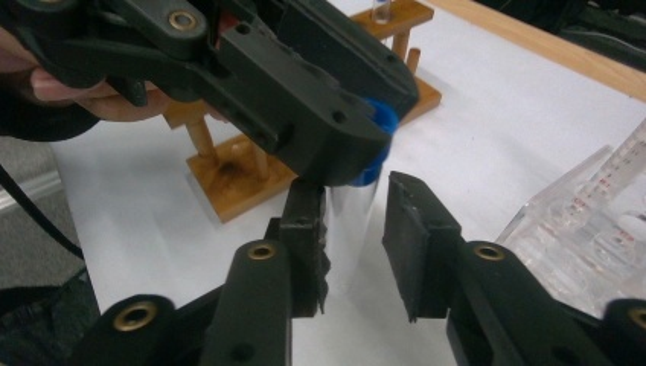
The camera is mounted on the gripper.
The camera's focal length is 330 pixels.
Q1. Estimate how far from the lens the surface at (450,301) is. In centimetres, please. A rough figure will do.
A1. It's about 8 cm away.

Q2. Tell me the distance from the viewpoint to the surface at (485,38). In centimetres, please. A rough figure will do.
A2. Approximately 42 cm.

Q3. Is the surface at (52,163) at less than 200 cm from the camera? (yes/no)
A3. yes

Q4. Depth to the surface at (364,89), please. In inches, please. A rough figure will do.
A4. 3 in from the camera.

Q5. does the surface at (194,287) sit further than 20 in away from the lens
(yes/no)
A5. no

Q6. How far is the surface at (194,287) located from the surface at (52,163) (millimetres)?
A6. My estimate is 1287 mm.

